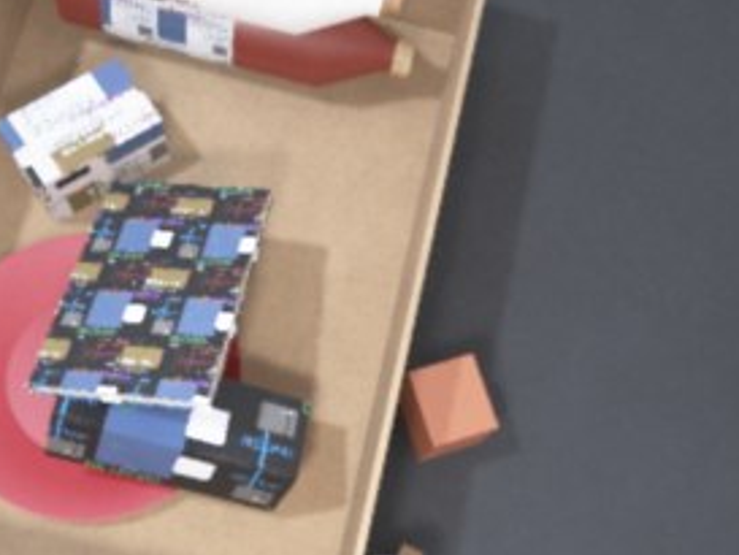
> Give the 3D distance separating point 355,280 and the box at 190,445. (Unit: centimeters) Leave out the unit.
24.1
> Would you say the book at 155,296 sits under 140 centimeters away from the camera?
Yep
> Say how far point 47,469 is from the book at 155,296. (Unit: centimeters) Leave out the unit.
18.6
